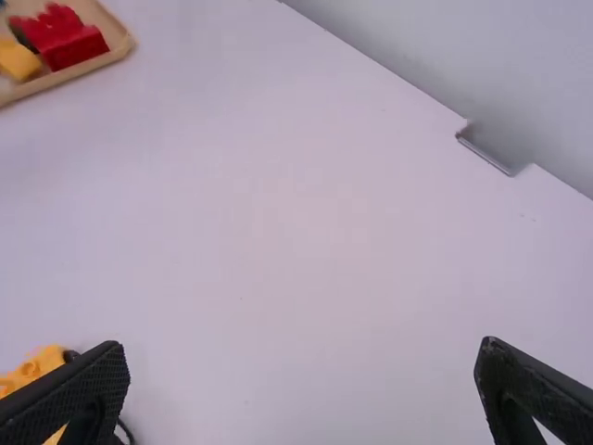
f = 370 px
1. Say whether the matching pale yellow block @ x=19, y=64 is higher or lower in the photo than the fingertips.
The matching pale yellow block @ x=19, y=64 is higher in the photo.
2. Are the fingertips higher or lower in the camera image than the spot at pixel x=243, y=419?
The fingertips are higher in the camera image.
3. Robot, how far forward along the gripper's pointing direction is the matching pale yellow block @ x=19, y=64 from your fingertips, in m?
0.33 metres along the approach axis.
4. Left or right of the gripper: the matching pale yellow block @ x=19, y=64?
Pretty sure it's left.
